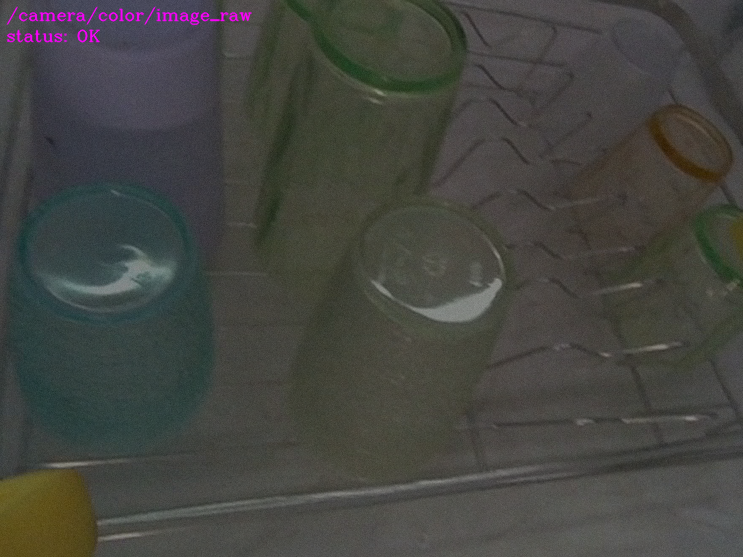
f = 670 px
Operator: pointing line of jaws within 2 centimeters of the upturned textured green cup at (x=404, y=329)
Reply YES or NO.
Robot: NO
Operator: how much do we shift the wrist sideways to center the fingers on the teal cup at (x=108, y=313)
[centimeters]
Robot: Left 9.3 centimeters
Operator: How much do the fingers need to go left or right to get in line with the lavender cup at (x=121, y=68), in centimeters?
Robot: Left 9.7 centimeters
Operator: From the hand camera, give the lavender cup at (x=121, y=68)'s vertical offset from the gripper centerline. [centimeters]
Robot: Up 3.3 centimeters
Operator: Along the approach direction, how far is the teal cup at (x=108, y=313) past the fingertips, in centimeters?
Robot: 10.1 centimeters
